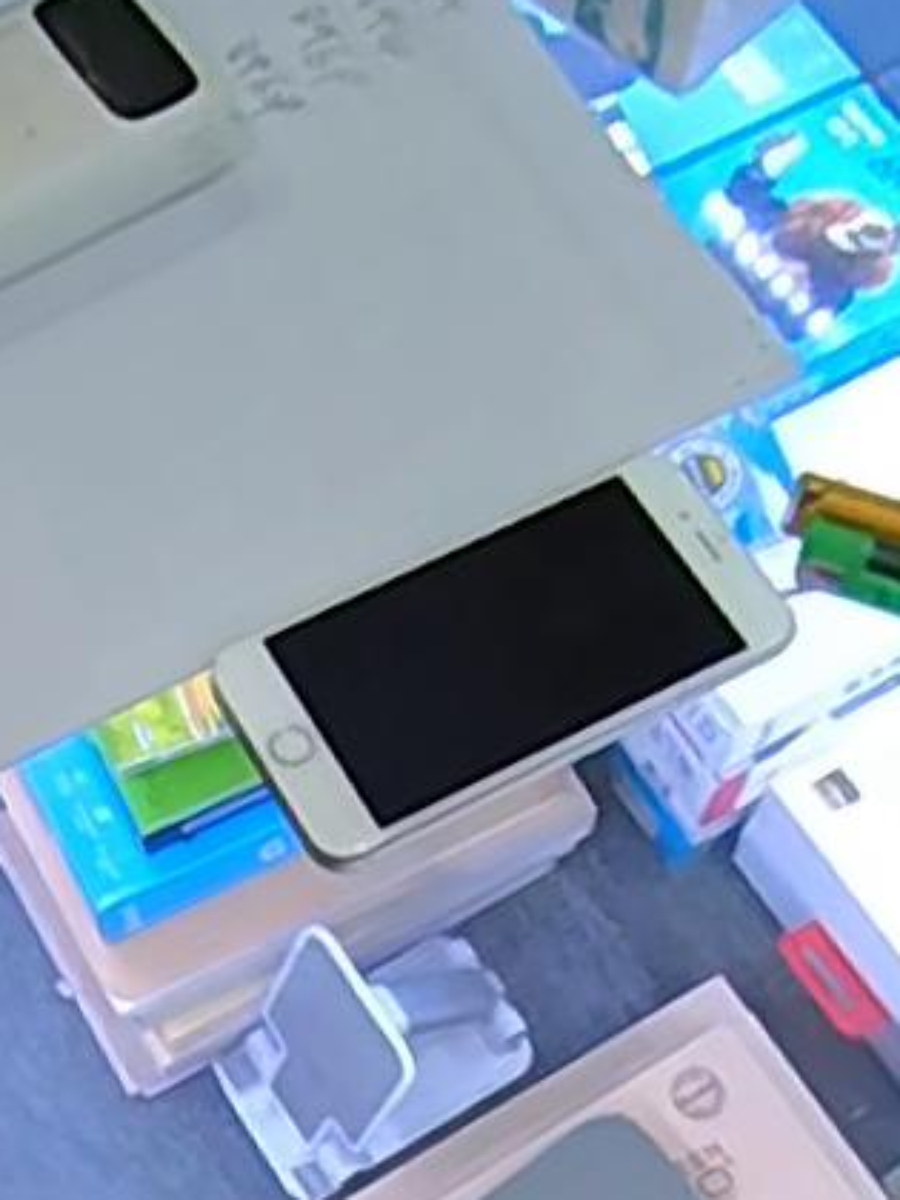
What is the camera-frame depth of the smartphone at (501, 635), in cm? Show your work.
Opposite edges: (264, 781), (750, 555)
Actual size across the view ≈ 13.2 cm
Size in pixels = √((750 - 264)² + (781 - 555)²) = 536 px
Focal length ≈ 1800 px
Depth = focal length × actual size / size in pixels = 1800 × 13.2 / 536 = 44.3 cm
